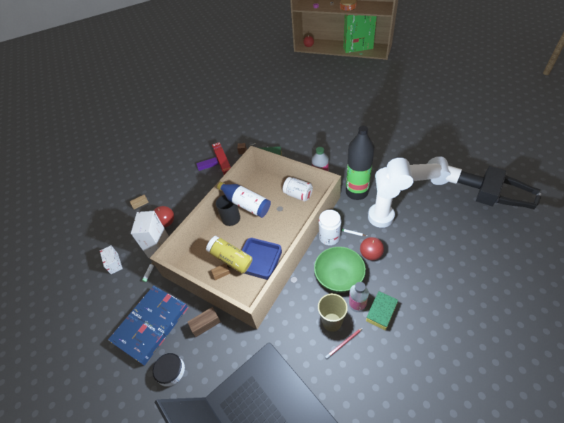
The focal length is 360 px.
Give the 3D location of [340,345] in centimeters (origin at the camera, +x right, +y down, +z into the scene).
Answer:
(17.2, 39.1, 106.7)

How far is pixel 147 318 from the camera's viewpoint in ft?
3.788

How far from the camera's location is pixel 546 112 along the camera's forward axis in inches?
63.93

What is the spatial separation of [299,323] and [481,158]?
1.014 metres

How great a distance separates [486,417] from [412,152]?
0.990 metres

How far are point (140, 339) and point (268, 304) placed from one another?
1.326ft

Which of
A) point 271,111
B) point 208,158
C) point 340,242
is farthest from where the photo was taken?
point 271,111

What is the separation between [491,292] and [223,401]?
0.860m

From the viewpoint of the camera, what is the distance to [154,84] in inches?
81.86

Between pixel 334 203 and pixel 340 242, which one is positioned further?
pixel 334 203

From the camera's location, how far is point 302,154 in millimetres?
1601

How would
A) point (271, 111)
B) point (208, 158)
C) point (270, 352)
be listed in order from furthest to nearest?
1. point (271, 111)
2. point (208, 158)
3. point (270, 352)

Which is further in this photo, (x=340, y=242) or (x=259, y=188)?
(x=259, y=188)

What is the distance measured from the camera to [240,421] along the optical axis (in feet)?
3.161

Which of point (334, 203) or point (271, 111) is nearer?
point (334, 203)

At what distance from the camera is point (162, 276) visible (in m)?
1.277

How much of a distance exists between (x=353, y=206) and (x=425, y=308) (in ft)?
1.484

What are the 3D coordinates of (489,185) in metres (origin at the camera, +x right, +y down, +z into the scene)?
(0.707, -0.090, 1.242)

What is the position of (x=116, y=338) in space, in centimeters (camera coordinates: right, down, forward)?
(-50.9, 39.0, 112.3)

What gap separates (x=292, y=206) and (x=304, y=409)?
71.0cm

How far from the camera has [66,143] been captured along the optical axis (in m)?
1.813

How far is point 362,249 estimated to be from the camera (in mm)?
1214

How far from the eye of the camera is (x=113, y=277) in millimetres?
1296
